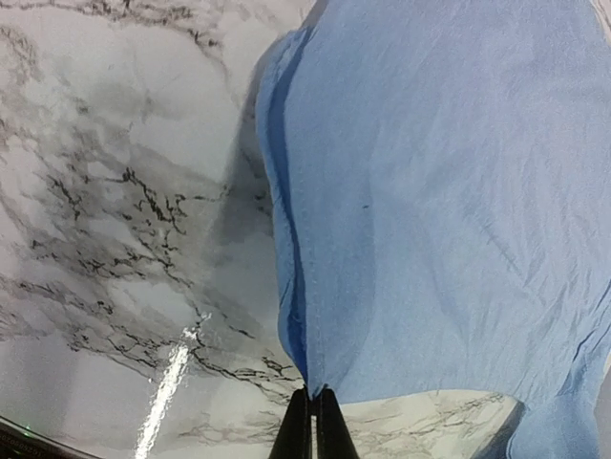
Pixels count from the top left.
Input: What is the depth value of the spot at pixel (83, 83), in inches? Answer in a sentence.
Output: Its depth is about 4 in.
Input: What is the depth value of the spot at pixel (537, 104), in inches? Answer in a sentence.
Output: Its depth is about 7 in.
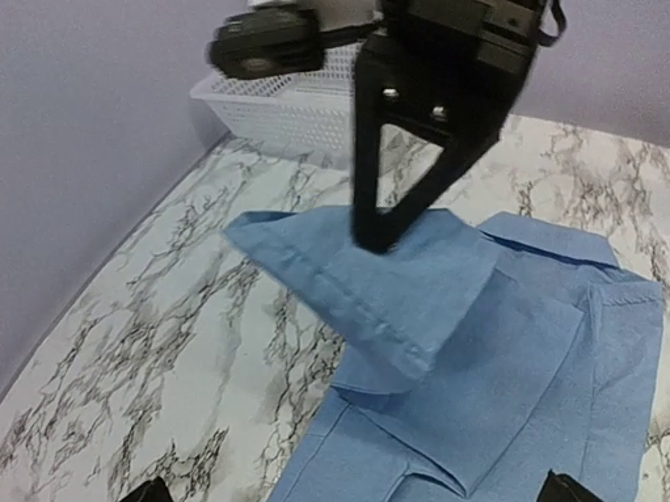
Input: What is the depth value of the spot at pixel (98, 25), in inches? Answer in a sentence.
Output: Its depth is about 19 in.
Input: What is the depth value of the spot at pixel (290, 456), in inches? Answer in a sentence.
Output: Its depth is about 13 in.
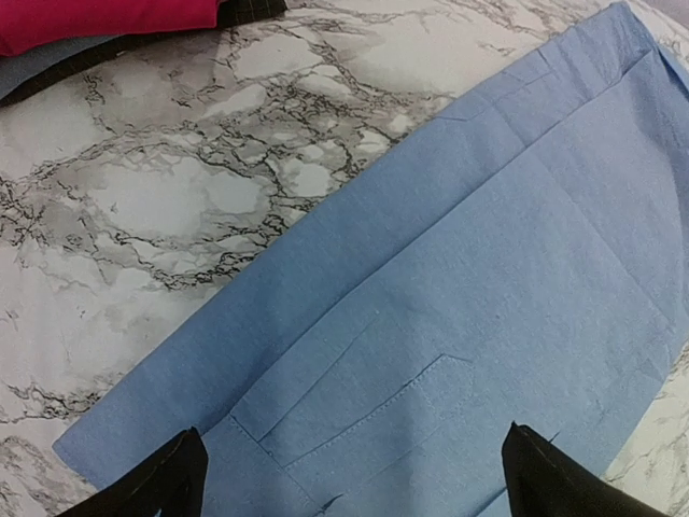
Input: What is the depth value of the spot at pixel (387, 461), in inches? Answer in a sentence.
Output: Its depth is about 7 in.
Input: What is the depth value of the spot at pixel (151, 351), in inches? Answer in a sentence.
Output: Its depth is about 7 in.
